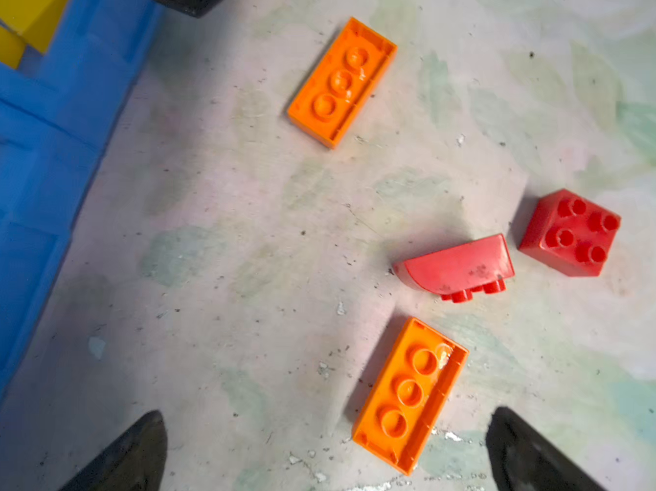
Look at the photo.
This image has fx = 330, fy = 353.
Is the breadth of the orange brick at (329, 101) smaller than 14 millimeters?
no

Let me know the length of the orange brick at (329, 101). Measure in millimeters.
66 millimeters

Quick one: depth of the orange brick at (329, 101), in millimeters?
184 millimeters

